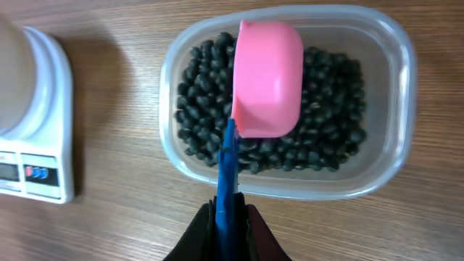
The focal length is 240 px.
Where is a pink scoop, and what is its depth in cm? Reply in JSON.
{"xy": [268, 64], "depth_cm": 12.5}
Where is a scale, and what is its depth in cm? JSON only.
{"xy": [36, 167], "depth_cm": 29.4}
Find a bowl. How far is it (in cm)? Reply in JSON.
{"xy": [350, 29], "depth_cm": 14.2}
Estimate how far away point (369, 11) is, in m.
0.13
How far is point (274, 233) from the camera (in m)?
0.22
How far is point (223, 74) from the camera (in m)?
0.16
